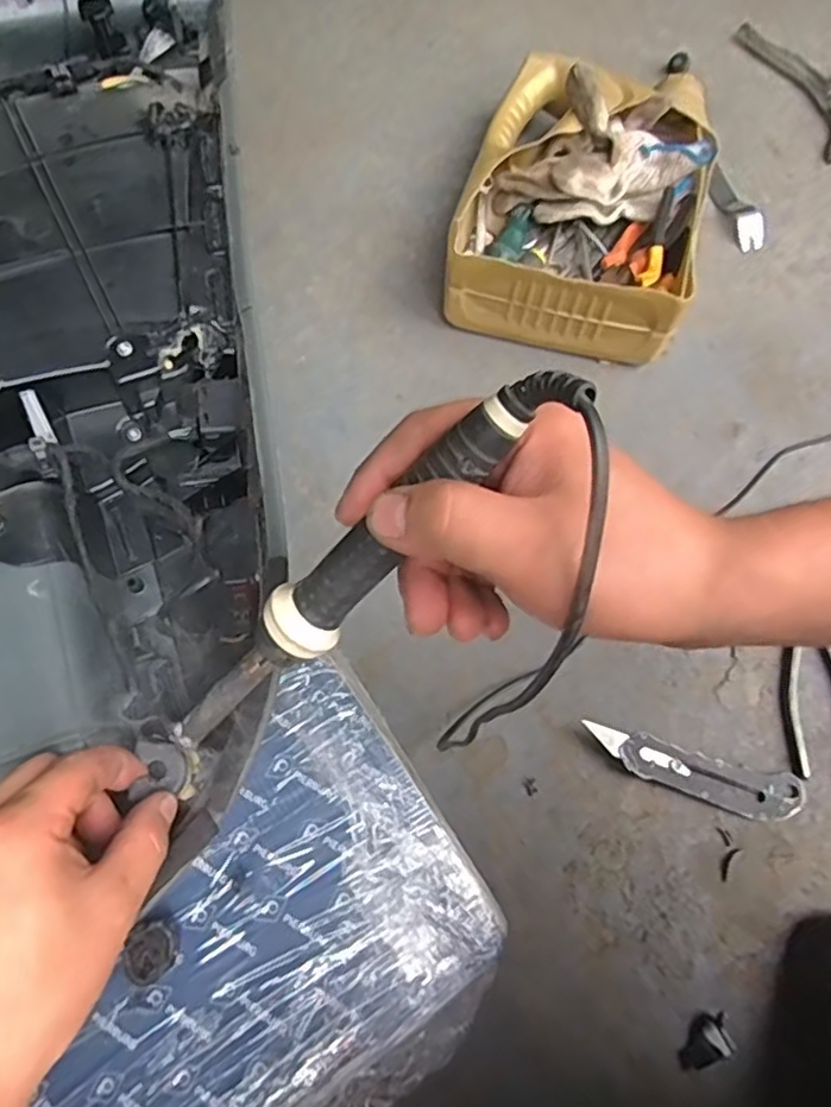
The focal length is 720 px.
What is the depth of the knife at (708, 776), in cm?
53.7
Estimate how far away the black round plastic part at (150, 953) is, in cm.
36.2
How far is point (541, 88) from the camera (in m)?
0.62
